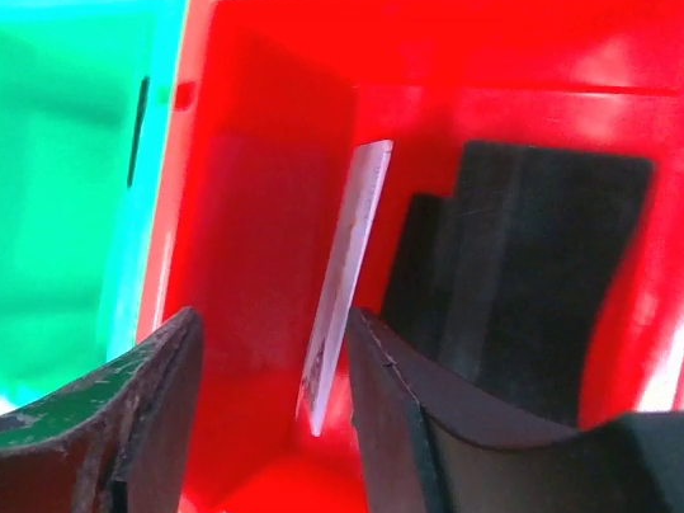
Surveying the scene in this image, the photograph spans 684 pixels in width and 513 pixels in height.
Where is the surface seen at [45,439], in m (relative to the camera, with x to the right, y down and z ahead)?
(-0.035, 0.022, 0.062)

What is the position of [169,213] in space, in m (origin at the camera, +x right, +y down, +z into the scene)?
(-0.046, -0.011, 0.142)

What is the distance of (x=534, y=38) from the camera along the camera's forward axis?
13.8 centimetres

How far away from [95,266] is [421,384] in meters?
0.211

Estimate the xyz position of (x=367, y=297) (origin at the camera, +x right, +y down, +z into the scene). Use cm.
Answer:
(0.9, 1.5, 20.0)

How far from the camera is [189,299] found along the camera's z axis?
0.149 metres

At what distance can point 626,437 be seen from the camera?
4.2 cm

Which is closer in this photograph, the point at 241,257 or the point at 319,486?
the point at 241,257

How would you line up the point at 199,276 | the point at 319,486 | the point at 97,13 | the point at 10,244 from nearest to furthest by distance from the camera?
1. the point at 199,276
2. the point at 97,13
3. the point at 319,486
4. the point at 10,244

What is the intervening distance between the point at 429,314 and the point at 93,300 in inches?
6.61

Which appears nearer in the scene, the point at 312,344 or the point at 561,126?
the point at 561,126

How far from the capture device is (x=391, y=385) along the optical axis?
0.340ft

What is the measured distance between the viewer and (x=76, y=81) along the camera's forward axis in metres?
0.220

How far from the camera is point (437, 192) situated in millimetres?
188

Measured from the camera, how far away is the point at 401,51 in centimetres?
16.0

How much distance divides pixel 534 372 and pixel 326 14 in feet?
0.392

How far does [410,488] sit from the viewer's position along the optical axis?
0.092 metres

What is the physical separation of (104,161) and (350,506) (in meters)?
0.179

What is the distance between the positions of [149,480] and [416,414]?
0.167 ft

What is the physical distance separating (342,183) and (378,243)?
0.026m

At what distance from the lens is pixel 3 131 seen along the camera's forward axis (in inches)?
7.95

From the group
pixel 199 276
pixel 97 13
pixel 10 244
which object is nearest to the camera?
pixel 199 276

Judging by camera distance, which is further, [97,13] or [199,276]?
[97,13]
